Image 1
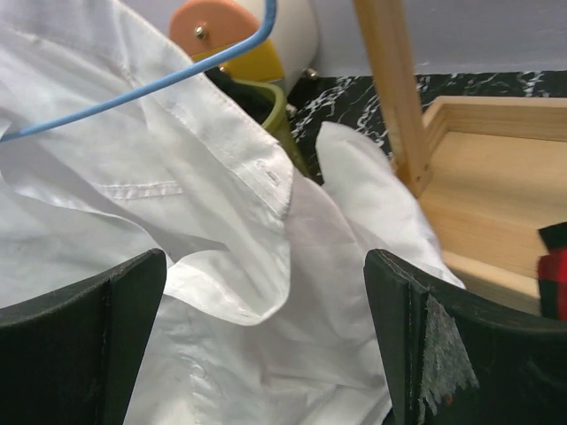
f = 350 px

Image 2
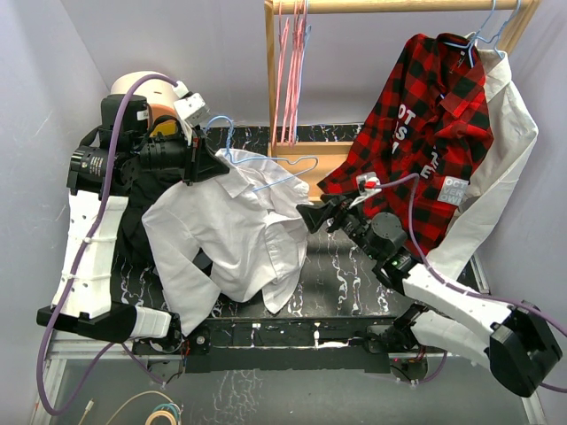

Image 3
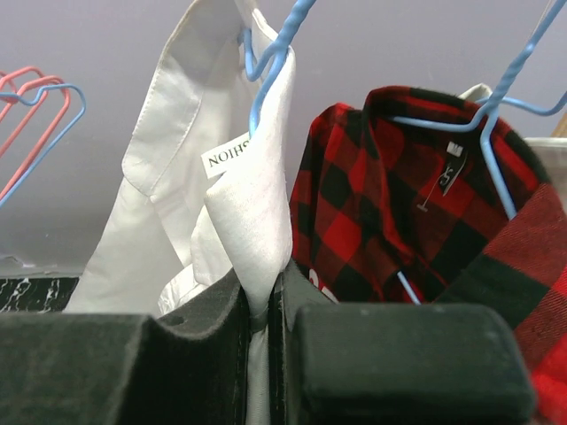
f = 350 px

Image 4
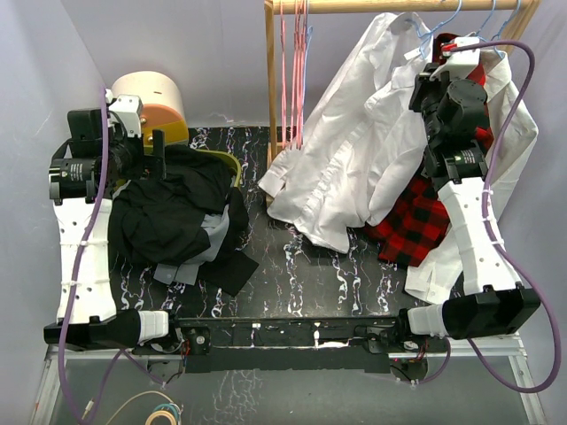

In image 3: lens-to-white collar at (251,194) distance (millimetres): 94
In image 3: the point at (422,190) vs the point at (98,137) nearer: point at (422,190)
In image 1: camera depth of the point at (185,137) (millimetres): 195
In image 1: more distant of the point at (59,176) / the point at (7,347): point at (59,176)
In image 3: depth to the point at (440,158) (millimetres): 248
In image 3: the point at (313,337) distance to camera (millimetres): 34
